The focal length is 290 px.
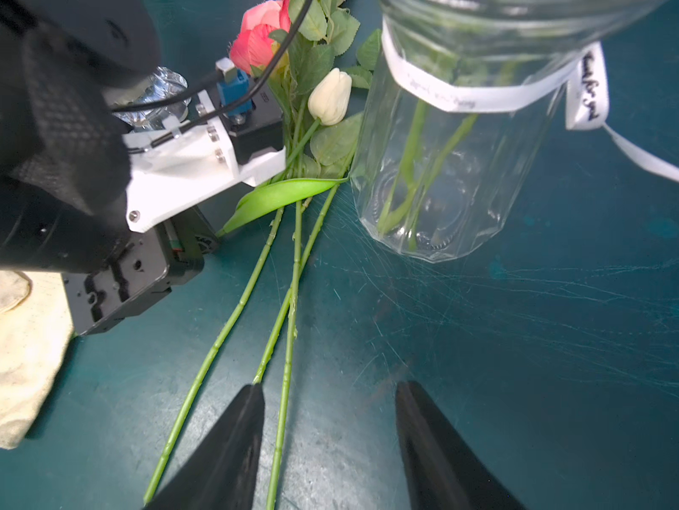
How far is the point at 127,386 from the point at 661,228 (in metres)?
0.428

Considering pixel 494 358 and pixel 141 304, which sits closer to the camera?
pixel 141 304

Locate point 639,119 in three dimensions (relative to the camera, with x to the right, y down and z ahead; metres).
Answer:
(0.249, -0.105, 0.248)

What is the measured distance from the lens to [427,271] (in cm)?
23.1

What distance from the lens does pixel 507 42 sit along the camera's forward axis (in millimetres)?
75

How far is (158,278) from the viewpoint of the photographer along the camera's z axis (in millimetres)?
148

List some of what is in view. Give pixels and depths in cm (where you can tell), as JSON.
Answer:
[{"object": "cream tulip", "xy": [329, 100], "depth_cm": 25.1}, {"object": "clear vase", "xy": [459, 145]}, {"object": "loose stem", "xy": [286, 375], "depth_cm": 22.0}]

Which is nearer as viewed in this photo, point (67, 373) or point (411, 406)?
point (411, 406)

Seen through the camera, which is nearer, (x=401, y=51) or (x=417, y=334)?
(x=401, y=51)

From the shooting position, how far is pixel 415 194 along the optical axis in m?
0.155

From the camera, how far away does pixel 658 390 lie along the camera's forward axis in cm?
19.7

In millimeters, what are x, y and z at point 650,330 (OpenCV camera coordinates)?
(209, 47, 207)

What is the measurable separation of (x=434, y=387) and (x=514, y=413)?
5.1 cm

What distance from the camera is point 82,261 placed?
0.136 meters

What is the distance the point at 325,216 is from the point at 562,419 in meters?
0.211

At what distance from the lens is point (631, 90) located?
25.6cm

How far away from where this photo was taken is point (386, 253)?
238 millimetres

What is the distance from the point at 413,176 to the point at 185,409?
0.738 feet
